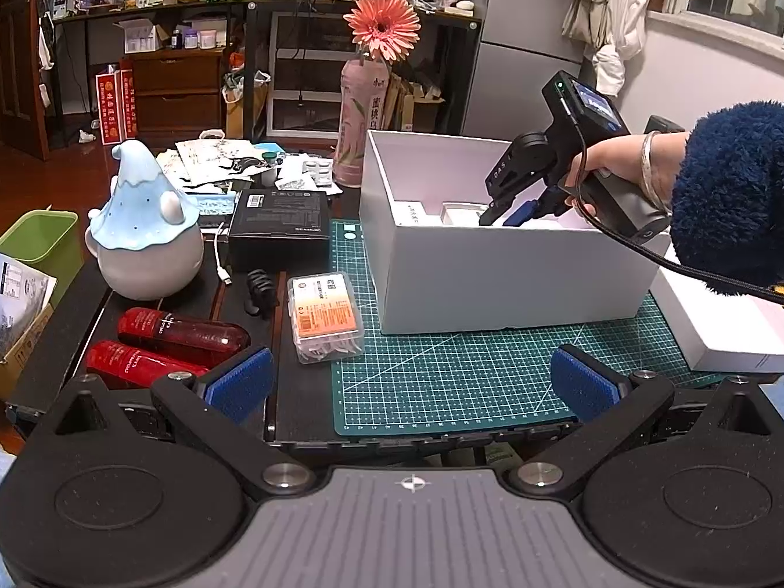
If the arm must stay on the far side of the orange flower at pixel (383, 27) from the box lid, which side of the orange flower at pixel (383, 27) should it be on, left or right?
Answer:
left
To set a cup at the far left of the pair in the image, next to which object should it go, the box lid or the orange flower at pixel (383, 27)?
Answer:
the orange flower
